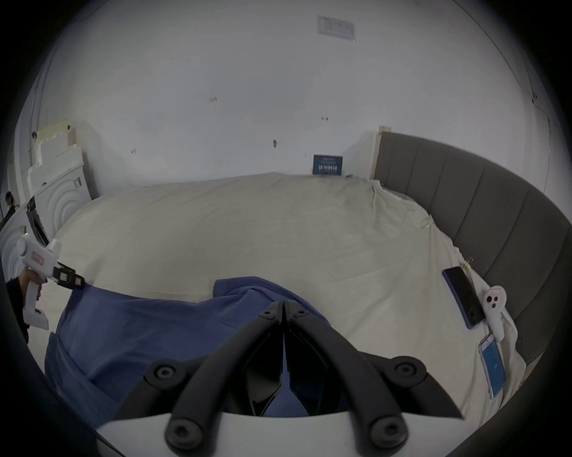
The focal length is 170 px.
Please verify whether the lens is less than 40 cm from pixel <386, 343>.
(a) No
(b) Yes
(b)
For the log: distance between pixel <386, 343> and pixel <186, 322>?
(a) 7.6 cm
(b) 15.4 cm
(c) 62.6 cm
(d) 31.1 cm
(d)
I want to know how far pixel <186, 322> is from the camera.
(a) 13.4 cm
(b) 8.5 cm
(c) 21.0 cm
(c)
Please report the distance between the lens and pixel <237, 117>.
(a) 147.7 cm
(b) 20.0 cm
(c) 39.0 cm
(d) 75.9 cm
(d)
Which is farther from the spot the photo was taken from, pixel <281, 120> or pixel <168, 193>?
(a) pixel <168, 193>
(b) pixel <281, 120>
(b)
